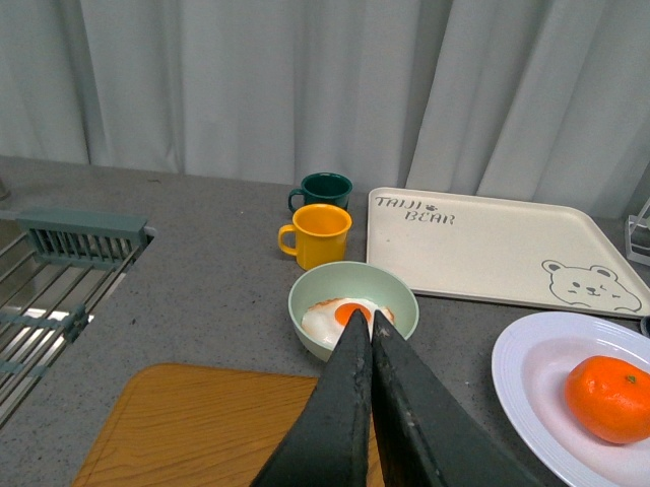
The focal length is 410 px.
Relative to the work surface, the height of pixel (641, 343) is 2.8 centimeters.
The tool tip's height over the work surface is 27.1 centimeters.
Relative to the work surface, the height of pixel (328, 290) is 3.3 centimeters.
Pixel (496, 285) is 0.0 centimeters above the work surface.
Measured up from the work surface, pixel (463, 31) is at 27.9 centimeters.
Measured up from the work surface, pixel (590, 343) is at 2.2 centimeters.
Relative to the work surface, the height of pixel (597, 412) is 3.9 centimeters.
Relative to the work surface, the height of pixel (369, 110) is 15.4 centimeters.
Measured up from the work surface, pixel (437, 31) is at 27.3 centimeters.
